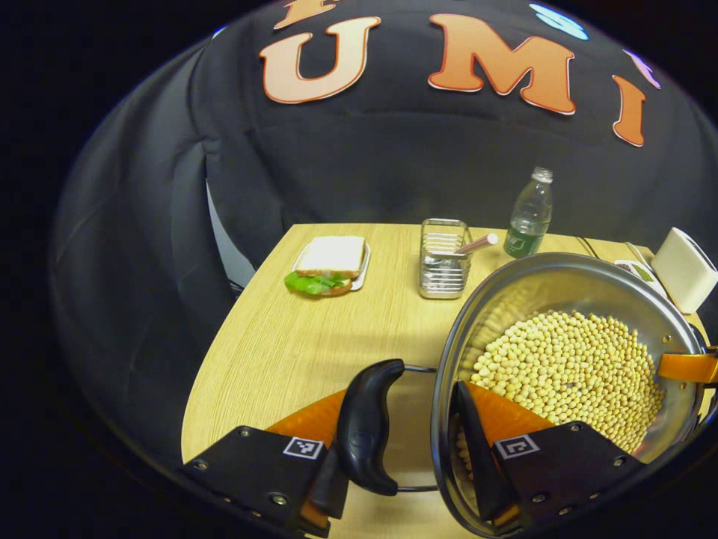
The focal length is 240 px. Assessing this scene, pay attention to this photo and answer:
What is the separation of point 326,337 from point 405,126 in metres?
0.436

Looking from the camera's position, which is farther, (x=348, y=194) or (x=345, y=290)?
(x=348, y=194)

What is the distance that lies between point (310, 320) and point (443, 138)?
431mm

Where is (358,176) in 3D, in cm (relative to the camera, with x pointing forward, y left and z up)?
(48.3, 0.8, 22.8)

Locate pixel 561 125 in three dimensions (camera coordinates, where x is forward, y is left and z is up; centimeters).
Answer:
(26.4, -38.5, 34.6)

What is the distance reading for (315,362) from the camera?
0.237 m

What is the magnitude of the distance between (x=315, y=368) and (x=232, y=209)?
576 millimetres

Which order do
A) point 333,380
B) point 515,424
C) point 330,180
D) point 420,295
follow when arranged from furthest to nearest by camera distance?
point 330,180
point 420,295
point 333,380
point 515,424

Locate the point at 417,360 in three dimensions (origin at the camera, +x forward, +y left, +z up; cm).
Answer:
(22.2, -5.7, -10.5)

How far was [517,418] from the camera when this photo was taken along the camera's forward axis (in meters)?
0.067

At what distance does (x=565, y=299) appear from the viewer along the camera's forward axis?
15.7cm

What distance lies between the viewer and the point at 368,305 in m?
0.294

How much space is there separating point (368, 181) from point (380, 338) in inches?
15.09

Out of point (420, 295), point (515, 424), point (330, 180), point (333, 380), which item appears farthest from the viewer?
point (330, 180)

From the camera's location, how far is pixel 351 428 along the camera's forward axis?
3.11 inches

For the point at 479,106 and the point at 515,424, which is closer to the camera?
the point at 515,424

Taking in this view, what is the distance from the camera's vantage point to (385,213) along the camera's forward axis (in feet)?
1.764

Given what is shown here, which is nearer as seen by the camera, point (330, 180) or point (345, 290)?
point (345, 290)

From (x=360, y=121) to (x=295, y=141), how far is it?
0.149 metres

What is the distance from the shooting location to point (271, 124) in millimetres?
407

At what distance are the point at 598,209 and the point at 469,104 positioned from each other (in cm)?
45.2

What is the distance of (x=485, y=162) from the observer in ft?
1.294

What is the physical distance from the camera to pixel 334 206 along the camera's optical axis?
0.553 metres
